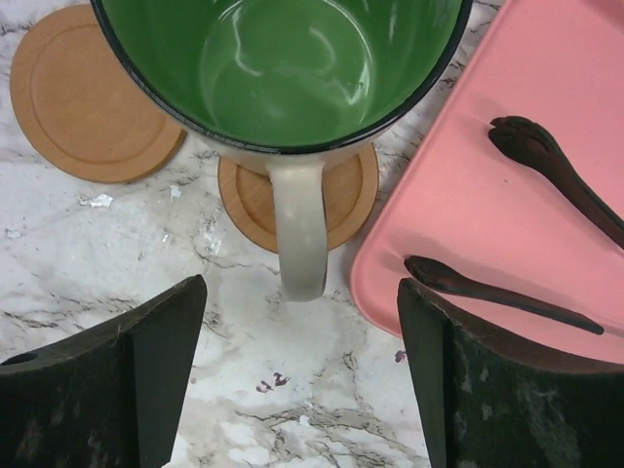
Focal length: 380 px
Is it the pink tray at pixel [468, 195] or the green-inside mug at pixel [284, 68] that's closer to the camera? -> That would be the green-inside mug.
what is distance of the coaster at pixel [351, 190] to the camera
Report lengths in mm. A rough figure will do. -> Approximately 220mm.
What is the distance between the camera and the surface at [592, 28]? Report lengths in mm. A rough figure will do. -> Close to 212mm.
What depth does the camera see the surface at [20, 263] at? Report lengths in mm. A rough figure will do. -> About 219mm from the camera.
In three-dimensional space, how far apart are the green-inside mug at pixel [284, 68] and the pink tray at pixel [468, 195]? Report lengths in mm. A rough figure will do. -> They're about 129mm apart.
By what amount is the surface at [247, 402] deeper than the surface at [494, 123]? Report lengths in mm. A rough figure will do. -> That's about 39mm.
